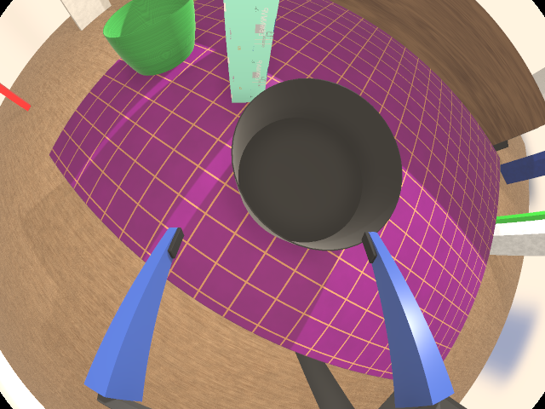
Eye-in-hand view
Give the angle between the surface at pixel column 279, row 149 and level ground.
0°.
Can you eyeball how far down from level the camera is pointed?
81°.
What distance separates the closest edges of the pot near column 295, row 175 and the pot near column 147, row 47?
202 millimeters.
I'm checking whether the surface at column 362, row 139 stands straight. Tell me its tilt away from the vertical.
1°.
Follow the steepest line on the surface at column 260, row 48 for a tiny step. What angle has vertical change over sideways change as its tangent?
90°.
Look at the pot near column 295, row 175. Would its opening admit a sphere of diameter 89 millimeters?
Yep.
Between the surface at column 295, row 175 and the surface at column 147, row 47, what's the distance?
313 millimeters.
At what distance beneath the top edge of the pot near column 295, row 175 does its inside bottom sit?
95 millimeters.
